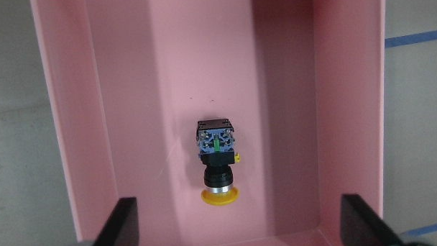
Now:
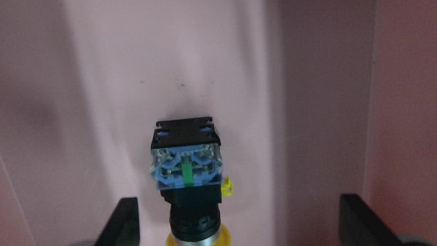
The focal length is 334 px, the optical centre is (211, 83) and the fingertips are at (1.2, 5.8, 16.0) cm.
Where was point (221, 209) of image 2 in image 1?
[233, 172]
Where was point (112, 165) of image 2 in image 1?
[171, 147]
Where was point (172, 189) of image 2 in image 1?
[208, 154]
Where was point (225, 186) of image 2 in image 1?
[236, 156]
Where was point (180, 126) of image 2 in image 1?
[212, 122]
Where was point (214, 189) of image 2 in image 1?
[231, 154]
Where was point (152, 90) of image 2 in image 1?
[196, 103]
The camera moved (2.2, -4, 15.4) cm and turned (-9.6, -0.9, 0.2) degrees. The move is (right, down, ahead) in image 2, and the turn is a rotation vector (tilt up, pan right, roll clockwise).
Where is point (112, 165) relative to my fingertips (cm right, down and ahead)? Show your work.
Same point in image 1: (171, 147)
Lens distortion: small
Corrected for the turn = (171, 147) rotated by (9.6, 0.9, -0.2) degrees = (177, 90)
Shift in y = 90 - 165 = -75 px
Pixels from centre = 90 - 83 = 7 px
Depth = (focal length · move down - pixels from centre · move ahead) / shift = (334 · (-4) - 7 · 15.4) / (-75) = (-1336 - 107.8) / (-75) = -1443.8 / (-75) = 19.3 cm
Right of the camera = (x - centre x) · depth / focal length = (112 - 211) · 19.3 / 334 = -5.7 cm
Down from the camera = (y - centre y) · depth / focal length = (165 - 83) · 19.3 / 334 = 4.7 cm
Offset = (right, down, depth) - fingertips = (-5.7, 4.7, 19.3) - (1.2, 5.8, 16.0) = (-6.9, -1.1, 3.3) cm
Between the fingers? no
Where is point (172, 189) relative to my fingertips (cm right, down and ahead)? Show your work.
Same point in image 1: (208, 154)
Lens distortion: small
Corrected for the turn = (208, 154) rotated by (9.6, 0.9, -0.2) degrees = (213, 97)
Shift in y = 97 - 189 = -92 px
Pixels from centre = 97 - 83 = 14 px
Depth = (focal length · move down - pixels from centre · move ahead) / shift = (334 · (-4) - 14 · 15.4) / (-92) = (-1336 - 215.6) / (-92) = -1551.6 / (-92) = 16.9 cm
Right of the camera = (x - centre x) · depth / focal length = (172 - 211) · 16.9 / 334 = -2.0 cm
Down from the camera = (y - centre y) · depth / focal length = (189 - 83) · 16.9 / 334 = 5.4 cm
Offset = (right, down, depth) - fingertips = (-2.0, 5.4, 16.9) - (1.2, 5.8, 16.0) = (-3.2, -0.4, 0.9) cm
Between the fingers? maybe
